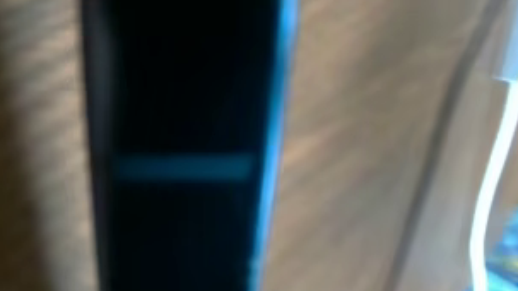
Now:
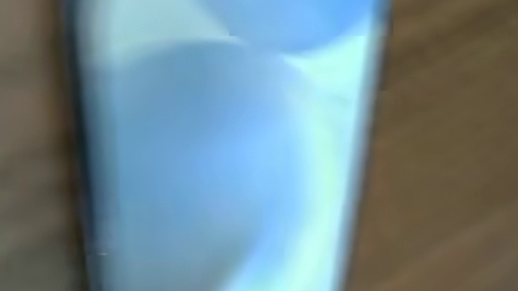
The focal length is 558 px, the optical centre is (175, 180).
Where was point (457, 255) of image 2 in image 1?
hidden
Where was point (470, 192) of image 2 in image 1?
hidden
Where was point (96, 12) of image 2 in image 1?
out of view
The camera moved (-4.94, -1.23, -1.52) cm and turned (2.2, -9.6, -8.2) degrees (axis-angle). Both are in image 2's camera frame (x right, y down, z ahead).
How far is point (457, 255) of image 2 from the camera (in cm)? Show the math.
Same point in image 1: hidden, so can't triangulate
Depth by eye ≈ 22.9 cm
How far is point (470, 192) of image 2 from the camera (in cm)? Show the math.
Same point in image 1: hidden, so can't triangulate
Depth by eye ≈ 21.2 cm
